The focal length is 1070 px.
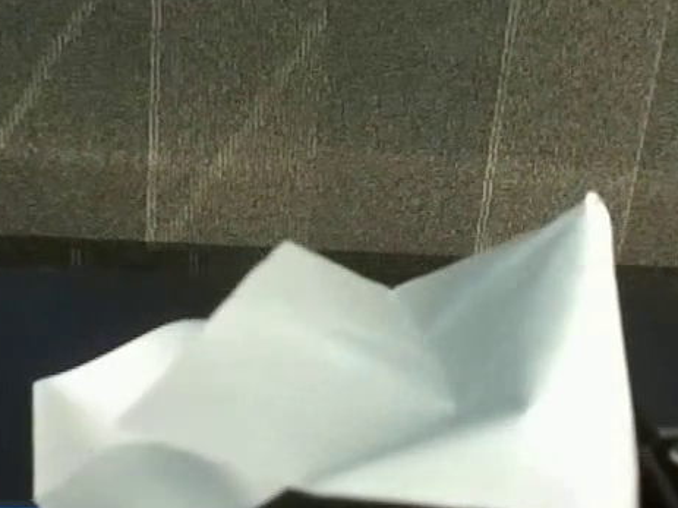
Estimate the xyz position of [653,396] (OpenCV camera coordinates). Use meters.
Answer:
(0.231, 0.104, 0.784)

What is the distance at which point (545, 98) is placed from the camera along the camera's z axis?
983 millimetres

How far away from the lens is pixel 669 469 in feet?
0.39

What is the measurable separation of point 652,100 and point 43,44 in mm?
549

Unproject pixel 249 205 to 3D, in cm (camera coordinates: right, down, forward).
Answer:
(-8.3, -4.5, 100.1)

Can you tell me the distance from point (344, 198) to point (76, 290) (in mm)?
266

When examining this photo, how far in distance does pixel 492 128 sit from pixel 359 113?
12.5 cm

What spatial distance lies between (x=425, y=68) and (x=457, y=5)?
62mm

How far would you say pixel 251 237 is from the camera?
3.322ft

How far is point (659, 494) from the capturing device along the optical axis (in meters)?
0.12

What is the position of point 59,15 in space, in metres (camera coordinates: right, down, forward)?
(-0.238, -0.204, 0.922)

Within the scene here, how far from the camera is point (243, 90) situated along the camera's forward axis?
0.96 meters

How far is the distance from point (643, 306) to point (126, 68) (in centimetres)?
50.3

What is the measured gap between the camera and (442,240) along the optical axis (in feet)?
3.37

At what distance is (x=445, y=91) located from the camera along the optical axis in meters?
0.97

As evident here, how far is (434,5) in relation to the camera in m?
0.94

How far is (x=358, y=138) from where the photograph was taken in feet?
3.23
